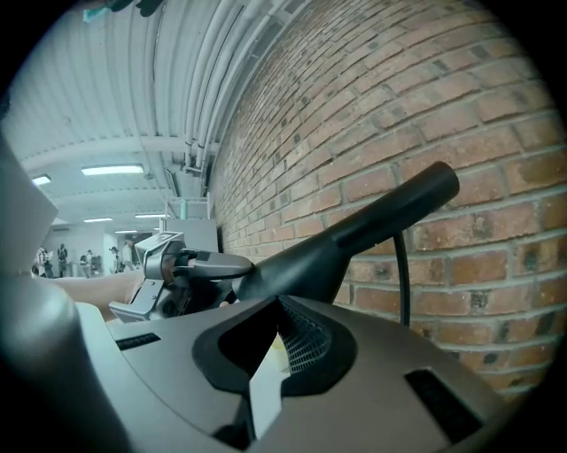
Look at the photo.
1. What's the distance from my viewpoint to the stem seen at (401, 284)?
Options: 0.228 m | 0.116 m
0.116 m
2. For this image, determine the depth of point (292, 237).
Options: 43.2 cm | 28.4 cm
43.2 cm
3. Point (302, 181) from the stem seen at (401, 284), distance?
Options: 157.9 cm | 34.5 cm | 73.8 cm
34.5 cm
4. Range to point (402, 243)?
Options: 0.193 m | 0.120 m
0.120 m
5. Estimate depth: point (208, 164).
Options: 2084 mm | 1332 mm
2084 mm
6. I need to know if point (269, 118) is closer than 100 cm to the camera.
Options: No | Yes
Yes
